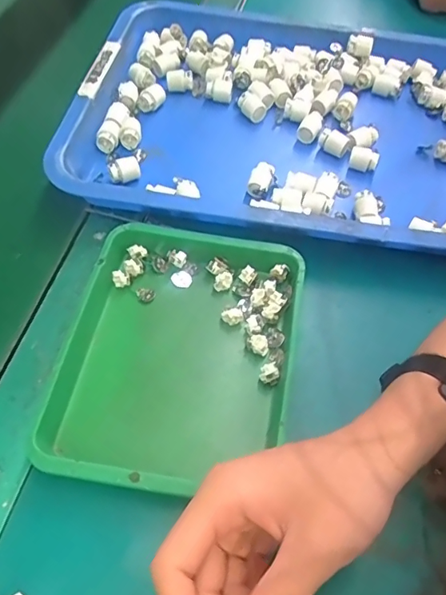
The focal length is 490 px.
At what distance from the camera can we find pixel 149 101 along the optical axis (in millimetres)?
531

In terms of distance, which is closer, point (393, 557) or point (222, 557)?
point (222, 557)

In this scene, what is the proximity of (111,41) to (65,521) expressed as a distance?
47.2cm

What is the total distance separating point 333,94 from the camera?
21.33 inches

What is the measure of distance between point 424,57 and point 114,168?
0.38m

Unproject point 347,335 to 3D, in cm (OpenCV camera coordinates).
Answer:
(10.1, 3.1, 39.4)

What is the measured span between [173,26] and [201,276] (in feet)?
1.08

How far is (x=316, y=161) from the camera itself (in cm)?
51.0

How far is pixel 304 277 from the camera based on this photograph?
15.65 inches

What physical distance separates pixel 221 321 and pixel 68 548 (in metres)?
0.19

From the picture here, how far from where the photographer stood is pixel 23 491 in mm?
316

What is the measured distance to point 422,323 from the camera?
408mm

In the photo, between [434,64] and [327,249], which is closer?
[327,249]

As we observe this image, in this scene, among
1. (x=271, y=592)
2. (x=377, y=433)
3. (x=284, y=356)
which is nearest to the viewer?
(x=271, y=592)

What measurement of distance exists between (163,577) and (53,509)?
0.433 feet

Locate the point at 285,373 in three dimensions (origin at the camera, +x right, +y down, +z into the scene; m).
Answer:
(0.046, 0.057, 0.357)

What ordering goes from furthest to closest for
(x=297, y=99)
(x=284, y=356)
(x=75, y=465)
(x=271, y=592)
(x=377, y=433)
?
1. (x=297, y=99)
2. (x=284, y=356)
3. (x=75, y=465)
4. (x=377, y=433)
5. (x=271, y=592)

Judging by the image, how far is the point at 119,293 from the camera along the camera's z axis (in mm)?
406

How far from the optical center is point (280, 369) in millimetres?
362

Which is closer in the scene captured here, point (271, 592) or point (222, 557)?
point (271, 592)

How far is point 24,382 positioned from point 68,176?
0.596ft

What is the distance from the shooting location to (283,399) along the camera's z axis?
0.34 meters

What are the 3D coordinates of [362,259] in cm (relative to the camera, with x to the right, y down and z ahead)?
(12.2, -3.2, 43.2)
